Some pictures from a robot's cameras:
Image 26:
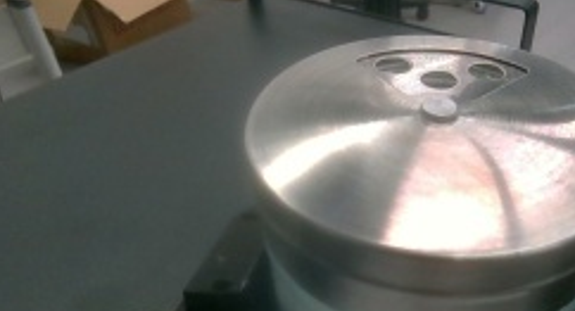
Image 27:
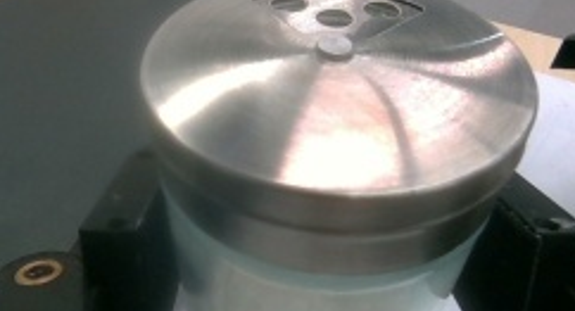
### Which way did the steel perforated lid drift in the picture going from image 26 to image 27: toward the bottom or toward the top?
toward the top

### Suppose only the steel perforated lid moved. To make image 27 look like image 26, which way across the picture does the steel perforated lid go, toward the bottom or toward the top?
toward the bottom

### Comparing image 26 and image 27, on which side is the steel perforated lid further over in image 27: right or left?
left

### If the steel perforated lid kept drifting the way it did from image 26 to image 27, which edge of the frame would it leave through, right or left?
left

